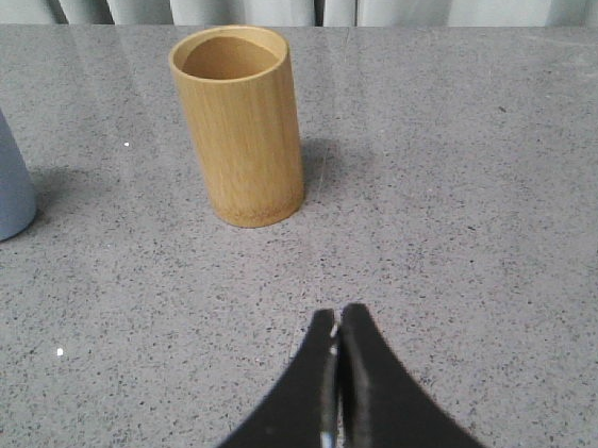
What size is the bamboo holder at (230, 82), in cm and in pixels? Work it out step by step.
Actual size ~ 14.8 cm
Edges: (220, 26), (277, 220)
Apparent size = sqrt((277 - 220)**2 + (220 - 26)**2) = 202 px
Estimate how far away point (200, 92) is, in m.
0.33
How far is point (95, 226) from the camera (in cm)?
41.7
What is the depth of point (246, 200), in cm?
38.7
